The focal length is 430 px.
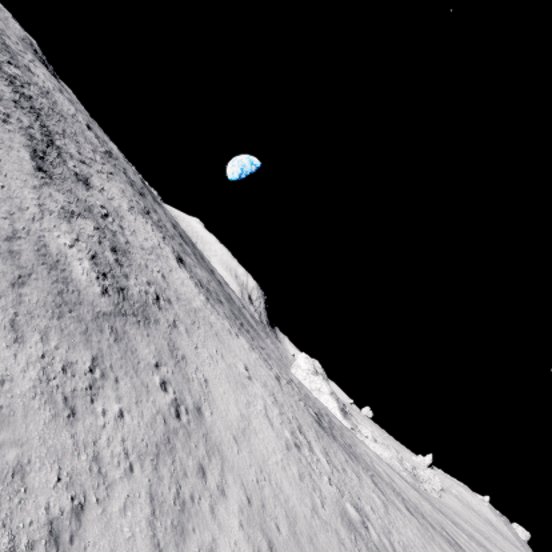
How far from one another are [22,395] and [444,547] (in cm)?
3218

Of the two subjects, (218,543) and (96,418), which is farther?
(218,543)

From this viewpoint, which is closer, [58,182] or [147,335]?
[147,335]

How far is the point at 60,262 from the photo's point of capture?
50.7 ft

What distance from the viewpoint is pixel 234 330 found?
36.7 meters

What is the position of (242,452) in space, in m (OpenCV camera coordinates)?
(-1.51, 6.82, 17.68)

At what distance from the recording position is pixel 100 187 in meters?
31.7

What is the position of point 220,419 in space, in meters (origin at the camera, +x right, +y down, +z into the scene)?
(-2.44, 5.80, 18.27)

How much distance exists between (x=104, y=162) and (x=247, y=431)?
3759cm

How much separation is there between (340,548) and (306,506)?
1.88 metres

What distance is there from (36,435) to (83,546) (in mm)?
2344

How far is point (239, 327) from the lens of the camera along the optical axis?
136 ft

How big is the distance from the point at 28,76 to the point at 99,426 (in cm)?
4317

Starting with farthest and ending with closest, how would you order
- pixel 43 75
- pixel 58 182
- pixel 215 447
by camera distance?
pixel 43 75 → pixel 58 182 → pixel 215 447

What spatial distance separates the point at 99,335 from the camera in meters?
14.3

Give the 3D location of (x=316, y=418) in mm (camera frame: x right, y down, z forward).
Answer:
(2809, 10833, 35671)

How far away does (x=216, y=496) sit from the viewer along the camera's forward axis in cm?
1382

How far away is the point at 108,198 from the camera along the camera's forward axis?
31541mm

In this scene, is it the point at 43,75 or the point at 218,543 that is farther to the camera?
the point at 43,75

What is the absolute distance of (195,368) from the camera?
20.1m

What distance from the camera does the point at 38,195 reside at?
17970 mm

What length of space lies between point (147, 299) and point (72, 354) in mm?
9263

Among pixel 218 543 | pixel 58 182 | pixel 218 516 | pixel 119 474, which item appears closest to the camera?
pixel 119 474
